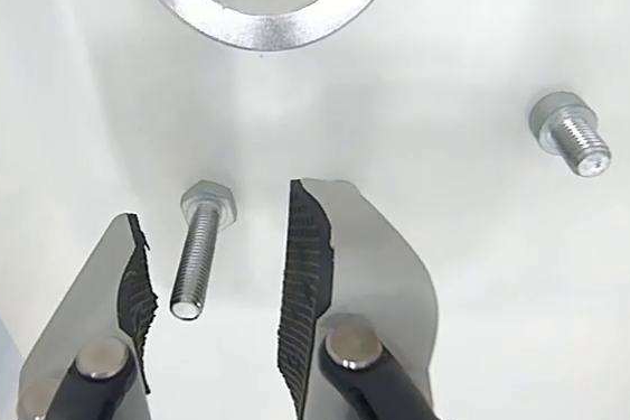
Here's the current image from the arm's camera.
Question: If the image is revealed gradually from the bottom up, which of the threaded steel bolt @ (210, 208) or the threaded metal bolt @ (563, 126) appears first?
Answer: The threaded steel bolt.

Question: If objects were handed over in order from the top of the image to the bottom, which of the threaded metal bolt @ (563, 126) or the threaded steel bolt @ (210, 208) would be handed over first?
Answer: The threaded metal bolt.

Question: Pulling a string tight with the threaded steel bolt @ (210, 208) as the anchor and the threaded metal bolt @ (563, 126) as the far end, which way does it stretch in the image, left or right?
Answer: Right.

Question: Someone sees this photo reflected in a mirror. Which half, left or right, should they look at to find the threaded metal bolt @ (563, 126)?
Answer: Left.

